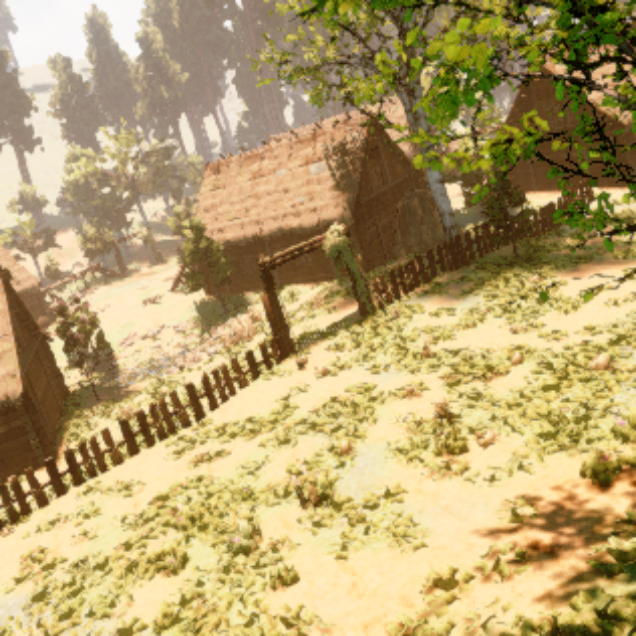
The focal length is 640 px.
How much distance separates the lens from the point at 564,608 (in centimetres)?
916

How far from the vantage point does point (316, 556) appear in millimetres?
11936

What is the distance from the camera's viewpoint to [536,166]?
41.7 m

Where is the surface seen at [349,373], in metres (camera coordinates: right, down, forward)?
(0.80, 1.64, 20.31)

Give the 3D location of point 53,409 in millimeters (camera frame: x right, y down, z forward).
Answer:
(-12626, 4346, 29222)

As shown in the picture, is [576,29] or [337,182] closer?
[576,29]

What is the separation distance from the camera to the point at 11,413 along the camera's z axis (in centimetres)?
2439

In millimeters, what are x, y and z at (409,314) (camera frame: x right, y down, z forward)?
(3038, -176, 23699)

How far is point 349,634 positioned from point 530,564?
111 inches

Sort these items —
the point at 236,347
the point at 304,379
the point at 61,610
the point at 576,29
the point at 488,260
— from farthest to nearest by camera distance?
1. the point at 236,347
2. the point at 488,260
3. the point at 304,379
4. the point at 61,610
5. the point at 576,29

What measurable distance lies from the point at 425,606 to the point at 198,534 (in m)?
5.41

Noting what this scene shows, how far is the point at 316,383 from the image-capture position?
20.3m

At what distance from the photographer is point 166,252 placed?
67032 millimetres

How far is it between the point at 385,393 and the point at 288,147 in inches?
933

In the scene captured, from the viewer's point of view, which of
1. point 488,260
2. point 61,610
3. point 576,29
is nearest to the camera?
point 576,29

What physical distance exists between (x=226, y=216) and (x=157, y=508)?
2617cm

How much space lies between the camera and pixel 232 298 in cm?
3925

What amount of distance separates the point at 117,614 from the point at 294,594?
140 inches

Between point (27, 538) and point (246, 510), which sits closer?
point (246, 510)

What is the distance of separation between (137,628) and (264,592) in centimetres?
238

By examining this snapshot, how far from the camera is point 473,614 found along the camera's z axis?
375 inches

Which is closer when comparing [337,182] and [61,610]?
[61,610]

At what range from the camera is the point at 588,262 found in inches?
979
